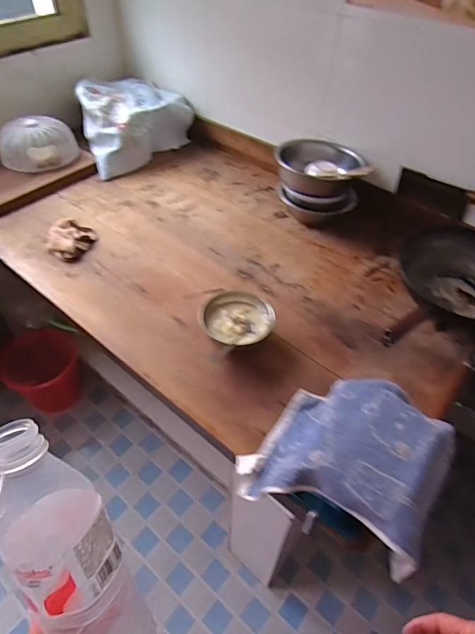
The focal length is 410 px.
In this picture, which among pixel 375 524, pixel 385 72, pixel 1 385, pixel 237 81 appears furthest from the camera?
pixel 1 385

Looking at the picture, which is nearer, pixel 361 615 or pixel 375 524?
pixel 375 524

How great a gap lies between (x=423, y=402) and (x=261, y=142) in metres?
1.004

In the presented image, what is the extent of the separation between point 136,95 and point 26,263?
0.765 m

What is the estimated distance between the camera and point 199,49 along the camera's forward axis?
4.560ft

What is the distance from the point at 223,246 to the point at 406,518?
77.9cm

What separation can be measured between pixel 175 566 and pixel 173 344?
0.733m

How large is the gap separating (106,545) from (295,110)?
132.4 centimetres

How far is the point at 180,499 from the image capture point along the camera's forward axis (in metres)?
1.325

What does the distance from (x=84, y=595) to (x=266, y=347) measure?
0.635 meters

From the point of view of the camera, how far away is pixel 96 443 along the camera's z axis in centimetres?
147.7

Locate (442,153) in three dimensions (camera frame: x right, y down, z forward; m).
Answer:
(0.578, -0.460, 1.158)

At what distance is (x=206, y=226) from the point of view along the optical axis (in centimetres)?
117.5

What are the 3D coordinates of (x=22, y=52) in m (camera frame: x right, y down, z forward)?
(-0.692, -0.851, 1.328)

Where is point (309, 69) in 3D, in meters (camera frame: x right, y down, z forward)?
(0.204, -0.704, 1.173)

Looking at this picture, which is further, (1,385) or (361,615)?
(1,385)

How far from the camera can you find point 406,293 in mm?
1004

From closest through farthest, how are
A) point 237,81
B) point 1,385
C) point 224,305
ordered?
point 224,305
point 237,81
point 1,385

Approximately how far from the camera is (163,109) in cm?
134.2

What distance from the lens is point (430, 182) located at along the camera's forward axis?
1.065 meters

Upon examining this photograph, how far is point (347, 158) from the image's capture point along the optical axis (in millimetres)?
1146

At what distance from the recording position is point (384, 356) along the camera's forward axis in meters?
0.872

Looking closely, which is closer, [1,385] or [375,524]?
[375,524]
